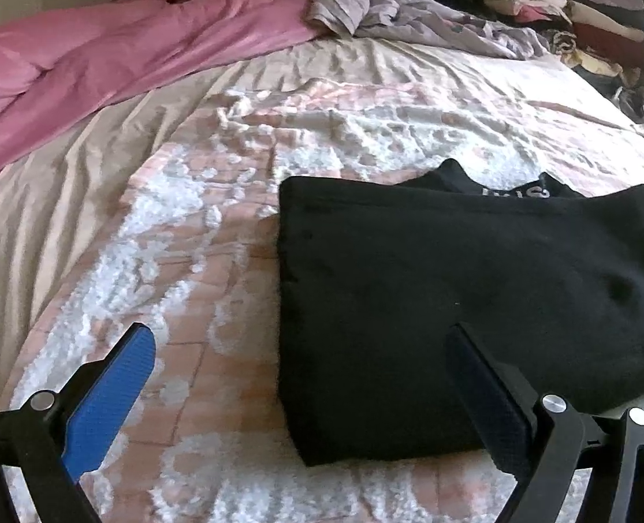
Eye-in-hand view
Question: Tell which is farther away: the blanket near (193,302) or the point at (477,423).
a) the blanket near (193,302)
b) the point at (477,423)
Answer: a)

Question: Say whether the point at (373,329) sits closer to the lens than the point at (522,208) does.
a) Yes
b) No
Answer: a)

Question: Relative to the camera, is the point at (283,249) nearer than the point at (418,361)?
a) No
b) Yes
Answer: a)

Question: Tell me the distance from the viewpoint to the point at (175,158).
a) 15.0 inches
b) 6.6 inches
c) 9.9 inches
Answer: a)

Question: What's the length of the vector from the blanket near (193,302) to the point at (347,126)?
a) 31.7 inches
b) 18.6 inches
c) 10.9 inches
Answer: c)

